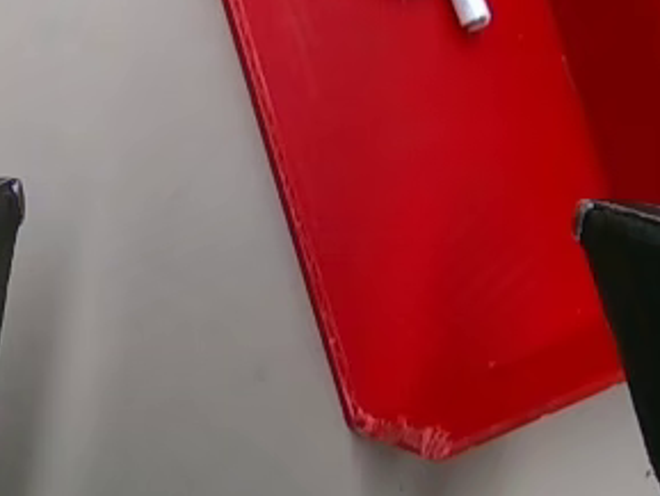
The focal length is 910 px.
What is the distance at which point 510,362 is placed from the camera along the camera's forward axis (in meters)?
0.182

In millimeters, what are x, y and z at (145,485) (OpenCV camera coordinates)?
(-32, 40, 154)

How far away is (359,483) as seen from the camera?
17.0cm

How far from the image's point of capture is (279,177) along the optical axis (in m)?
0.167

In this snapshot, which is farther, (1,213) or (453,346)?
(453,346)

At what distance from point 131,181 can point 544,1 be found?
0.317ft

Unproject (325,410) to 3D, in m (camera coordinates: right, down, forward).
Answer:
(-0.001, 0.029, 0.169)

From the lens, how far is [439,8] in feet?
0.599

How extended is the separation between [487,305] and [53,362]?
0.084 m

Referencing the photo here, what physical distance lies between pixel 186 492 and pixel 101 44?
0.080 m

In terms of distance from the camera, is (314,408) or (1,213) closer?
(1,213)

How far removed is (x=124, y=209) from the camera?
156 mm

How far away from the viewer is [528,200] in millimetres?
187

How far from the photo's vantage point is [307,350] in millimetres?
168

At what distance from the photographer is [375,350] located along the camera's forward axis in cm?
17.2

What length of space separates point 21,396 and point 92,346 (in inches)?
0.55

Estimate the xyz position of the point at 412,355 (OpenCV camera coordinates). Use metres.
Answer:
(0.015, 0.020, 0.175)

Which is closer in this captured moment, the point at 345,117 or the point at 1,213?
the point at 1,213

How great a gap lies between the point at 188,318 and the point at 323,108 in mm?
47

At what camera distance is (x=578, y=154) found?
0.193m

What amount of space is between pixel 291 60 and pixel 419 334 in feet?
0.188
